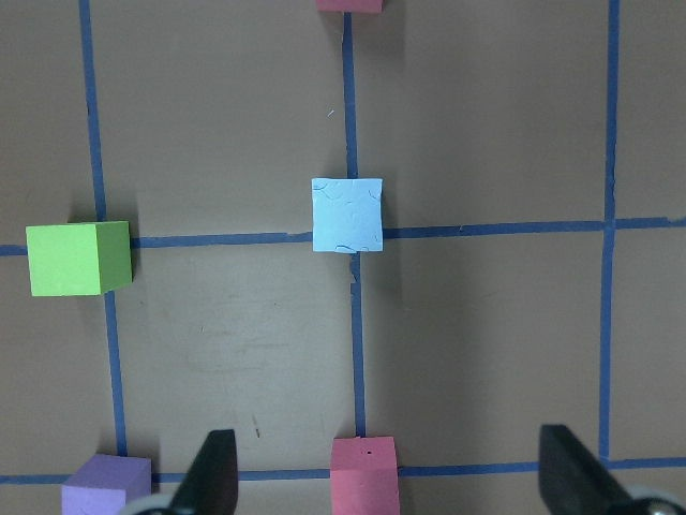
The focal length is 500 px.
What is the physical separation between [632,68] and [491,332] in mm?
276

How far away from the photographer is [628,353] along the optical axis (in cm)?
48.2

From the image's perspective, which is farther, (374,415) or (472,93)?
(374,415)

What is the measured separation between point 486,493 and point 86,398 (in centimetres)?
41.3

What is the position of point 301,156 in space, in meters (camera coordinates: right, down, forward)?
(-0.042, -0.098, 0.469)

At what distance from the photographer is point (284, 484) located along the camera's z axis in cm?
50.4

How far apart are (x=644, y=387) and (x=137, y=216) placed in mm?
520

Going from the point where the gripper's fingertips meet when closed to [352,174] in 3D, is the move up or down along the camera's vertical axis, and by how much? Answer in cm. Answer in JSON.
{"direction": "up", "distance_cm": 13.8}

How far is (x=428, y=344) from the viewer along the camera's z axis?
48.5cm

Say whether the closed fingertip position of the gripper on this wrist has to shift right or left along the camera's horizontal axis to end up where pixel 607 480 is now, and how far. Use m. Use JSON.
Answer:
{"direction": "right", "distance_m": 0.047}

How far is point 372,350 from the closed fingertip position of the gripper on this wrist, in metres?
0.329

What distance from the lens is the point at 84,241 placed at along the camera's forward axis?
421 millimetres

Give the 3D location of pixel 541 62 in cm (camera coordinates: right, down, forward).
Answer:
(18.0, -18.1, 45.6)

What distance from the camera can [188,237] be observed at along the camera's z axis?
47.9cm

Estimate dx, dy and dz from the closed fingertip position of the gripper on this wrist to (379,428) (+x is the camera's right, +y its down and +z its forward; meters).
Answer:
(0.022, 0.111, 0.335)

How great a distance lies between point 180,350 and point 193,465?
0.389 metres

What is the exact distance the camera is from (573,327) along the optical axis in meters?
0.481

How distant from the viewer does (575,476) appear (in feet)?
0.399

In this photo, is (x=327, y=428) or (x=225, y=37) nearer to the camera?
(x=225, y=37)

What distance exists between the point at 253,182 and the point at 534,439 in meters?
0.373

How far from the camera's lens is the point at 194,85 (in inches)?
18.27

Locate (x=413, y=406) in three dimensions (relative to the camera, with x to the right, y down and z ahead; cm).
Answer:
(6.7, 14.5, 49.2)

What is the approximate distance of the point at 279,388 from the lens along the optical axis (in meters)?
0.493

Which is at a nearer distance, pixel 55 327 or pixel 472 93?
pixel 472 93

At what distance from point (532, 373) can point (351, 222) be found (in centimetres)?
23.9
